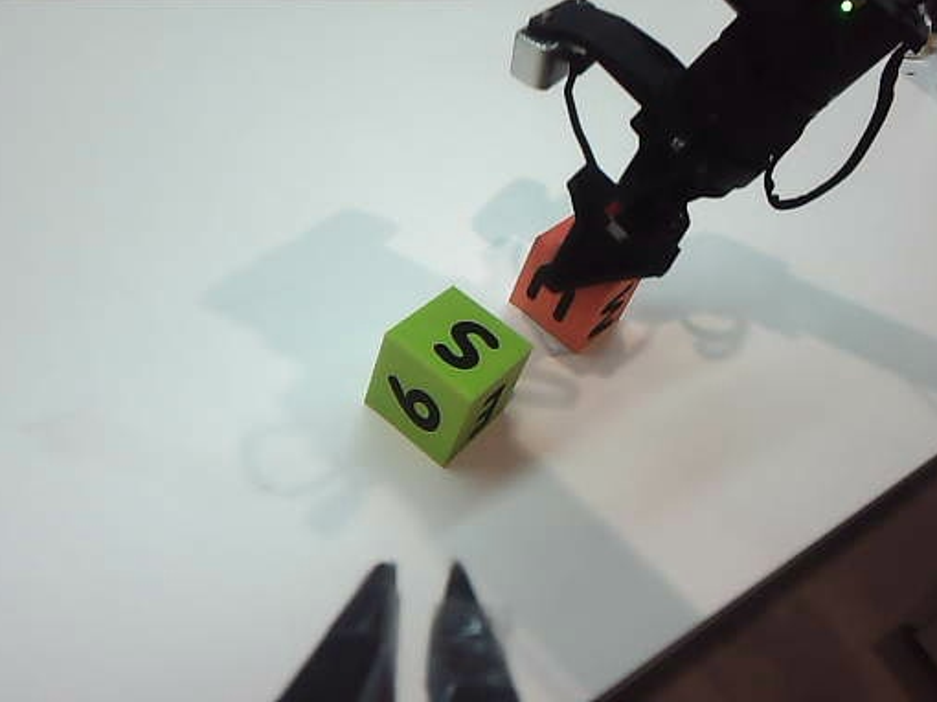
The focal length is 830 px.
[request] Give a pixel on a green letter block, and its distance along the optical axis in centimetres. Answer "absent" if you can't see it.
[reply] (447, 373), 35.0 cm
[request] What is the depth gap between the gripper fingertips and the orange letter block, along the approach direction only? Answer "absent" if you can't see it.
[reply] It's 31.8 cm.
